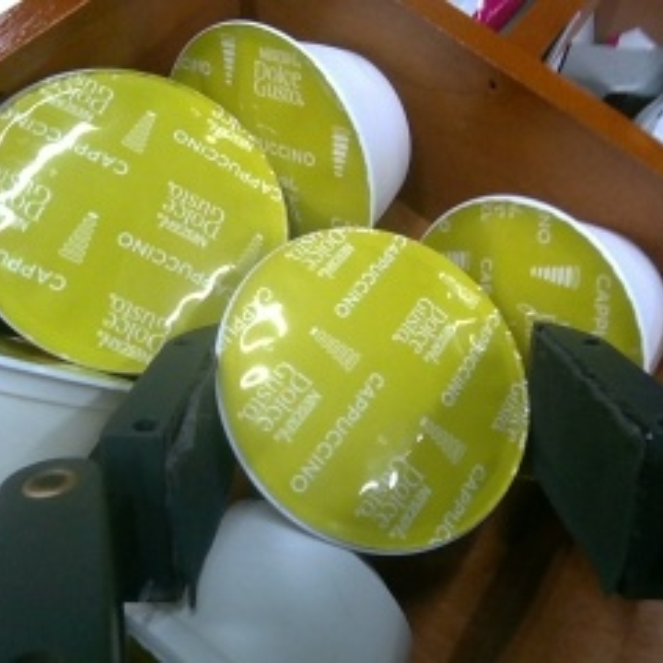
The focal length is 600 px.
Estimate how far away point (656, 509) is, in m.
0.07
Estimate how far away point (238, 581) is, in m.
0.07
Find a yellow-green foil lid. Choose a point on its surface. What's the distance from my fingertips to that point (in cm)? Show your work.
Where the fingertips would meet: at (374, 371), depth ≈ 11.4 cm
Yellow-green foil lid: at (368, 388), depth ≈ 8.0 cm
Forward = object depth - fingertip depth = 8.0 - 11.4 = -3.4 cm
Right of the fingertips ≈ -0.4 cm
Down from the fingertips ≈ 0.0 cm
Distance = sqrt(forward^2 + right^2 + down^2) = sqrt((-3.4)^2 + (-0.4)^2 + 0.0^2) = 3.4 cm
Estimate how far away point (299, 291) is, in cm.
8.3
